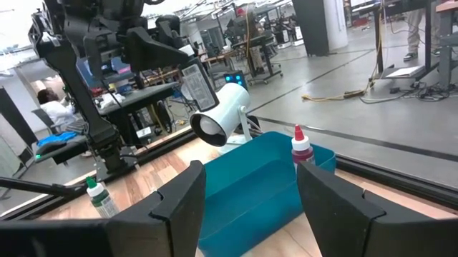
### Is the gap between the fingertips and the red cap near (298,131) smaller than 40cm?
[A] Yes
[B] No
A

